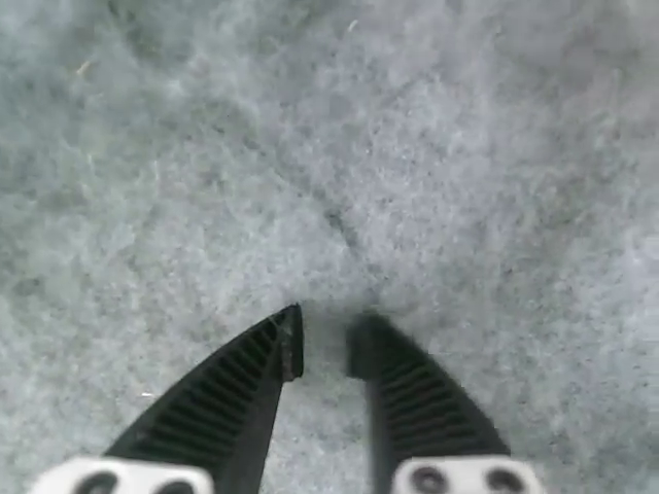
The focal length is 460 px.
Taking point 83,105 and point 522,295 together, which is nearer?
point 83,105

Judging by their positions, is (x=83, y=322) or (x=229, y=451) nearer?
(x=229, y=451)

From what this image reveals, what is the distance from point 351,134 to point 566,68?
0.184 feet

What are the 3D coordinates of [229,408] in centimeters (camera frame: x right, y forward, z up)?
(-2.1, 9.0, -3.1)

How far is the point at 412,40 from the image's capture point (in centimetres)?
11.2

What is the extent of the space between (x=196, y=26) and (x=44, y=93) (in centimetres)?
3.8

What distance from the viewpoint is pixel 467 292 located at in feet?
0.416

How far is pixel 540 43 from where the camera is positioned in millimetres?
114

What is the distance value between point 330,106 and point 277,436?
0.090 metres

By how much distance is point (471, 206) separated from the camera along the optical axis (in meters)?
0.122

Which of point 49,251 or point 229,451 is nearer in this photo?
point 229,451

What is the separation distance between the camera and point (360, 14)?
0.359ft

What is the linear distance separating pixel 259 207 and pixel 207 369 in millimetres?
41

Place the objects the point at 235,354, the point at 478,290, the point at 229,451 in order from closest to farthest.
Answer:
the point at 229,451 → the point at 235,354 → the point at 478,290

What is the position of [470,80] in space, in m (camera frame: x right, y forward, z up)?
(0.032, 0.115, 0.041)

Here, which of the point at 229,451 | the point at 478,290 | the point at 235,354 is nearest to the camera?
the point at 229,451

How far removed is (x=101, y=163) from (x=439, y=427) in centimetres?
9.6

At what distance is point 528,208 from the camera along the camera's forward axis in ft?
0.405

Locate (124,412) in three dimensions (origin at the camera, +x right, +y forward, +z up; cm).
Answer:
(-5.8, 12.5, -4.4)

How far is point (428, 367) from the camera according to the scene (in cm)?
10.3

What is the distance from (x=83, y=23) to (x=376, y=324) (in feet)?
0.330

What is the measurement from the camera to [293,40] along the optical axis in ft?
0.358

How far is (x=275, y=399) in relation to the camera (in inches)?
4.22
